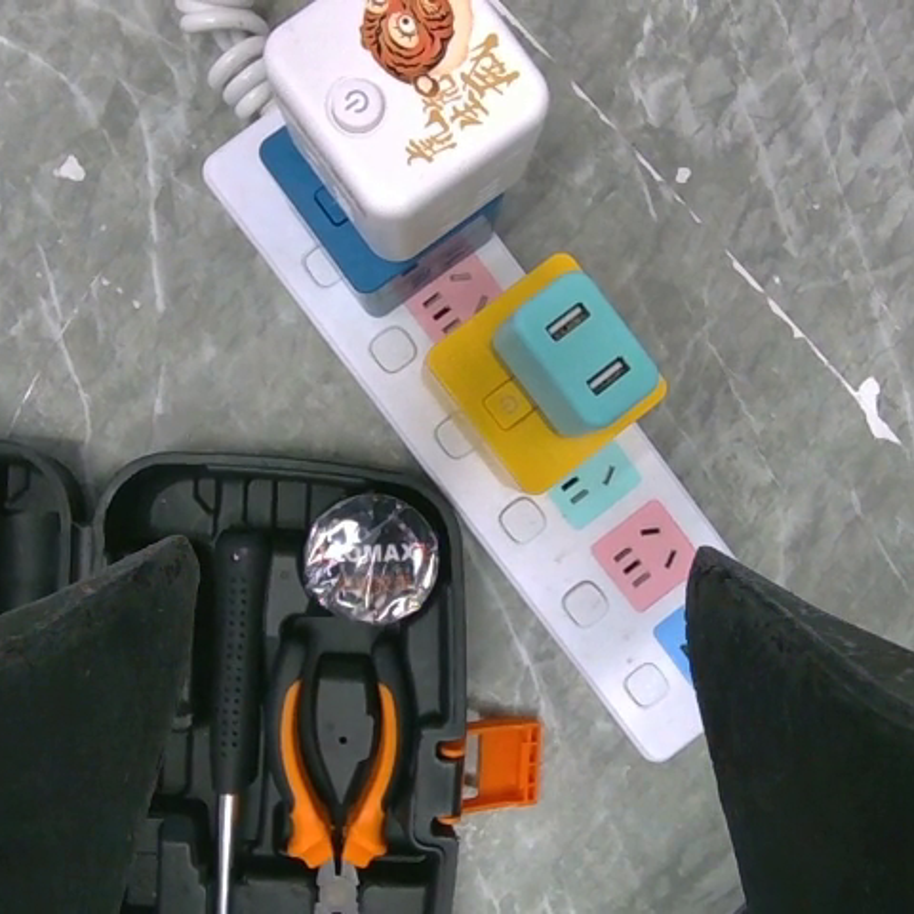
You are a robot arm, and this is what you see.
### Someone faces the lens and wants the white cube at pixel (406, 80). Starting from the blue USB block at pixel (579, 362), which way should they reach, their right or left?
right

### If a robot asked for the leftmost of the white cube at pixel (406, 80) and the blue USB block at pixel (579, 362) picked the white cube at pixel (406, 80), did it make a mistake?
no

